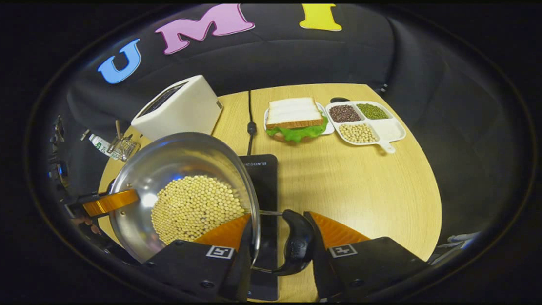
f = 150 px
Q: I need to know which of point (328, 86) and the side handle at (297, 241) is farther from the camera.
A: Point (328, 86) is more distant.
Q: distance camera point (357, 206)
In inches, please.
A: Its depth is about 6.5 inches.
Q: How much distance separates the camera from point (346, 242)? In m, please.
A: I'd say 0.068 metres.
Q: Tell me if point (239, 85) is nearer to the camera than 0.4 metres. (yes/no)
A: No.
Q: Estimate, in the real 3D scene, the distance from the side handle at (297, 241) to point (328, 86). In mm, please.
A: Close to 427 millimetres.
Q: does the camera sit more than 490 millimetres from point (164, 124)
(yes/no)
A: No.
